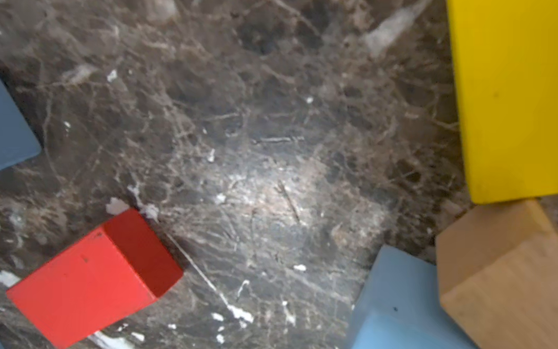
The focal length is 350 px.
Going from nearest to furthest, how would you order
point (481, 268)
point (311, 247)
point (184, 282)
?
point (481, 268), point (311, 247), point (184, 282)

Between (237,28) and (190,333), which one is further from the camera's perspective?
(190,333)

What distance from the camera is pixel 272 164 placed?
113 mm

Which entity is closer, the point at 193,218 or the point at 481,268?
the point at 481,268

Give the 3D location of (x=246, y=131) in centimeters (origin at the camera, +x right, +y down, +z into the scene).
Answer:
(-0.8, -1.2, 11.2)

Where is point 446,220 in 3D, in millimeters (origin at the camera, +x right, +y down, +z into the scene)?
(50, 13, 98)

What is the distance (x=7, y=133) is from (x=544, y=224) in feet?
0.52

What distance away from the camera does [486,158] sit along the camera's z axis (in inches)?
2.96

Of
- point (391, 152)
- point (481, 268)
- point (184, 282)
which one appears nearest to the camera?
point (481, 268)

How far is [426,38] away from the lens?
0.09 metres

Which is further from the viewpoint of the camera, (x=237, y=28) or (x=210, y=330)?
(x=210, y=330)

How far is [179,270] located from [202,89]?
0.211 feet

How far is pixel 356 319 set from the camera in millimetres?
95

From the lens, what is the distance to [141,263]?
0.13 meters

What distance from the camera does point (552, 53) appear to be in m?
0.06

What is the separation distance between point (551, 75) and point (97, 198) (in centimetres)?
14.5

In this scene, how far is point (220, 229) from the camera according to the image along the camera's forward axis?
129mm

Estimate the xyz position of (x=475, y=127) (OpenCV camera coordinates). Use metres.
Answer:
(0.045, -0.010, 0.074)

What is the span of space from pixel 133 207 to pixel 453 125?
0.364 feet

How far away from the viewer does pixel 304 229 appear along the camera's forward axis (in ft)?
0.38

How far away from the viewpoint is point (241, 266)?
0.13 meters

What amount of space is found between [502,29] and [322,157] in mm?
56

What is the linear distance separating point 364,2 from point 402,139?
0.113ft
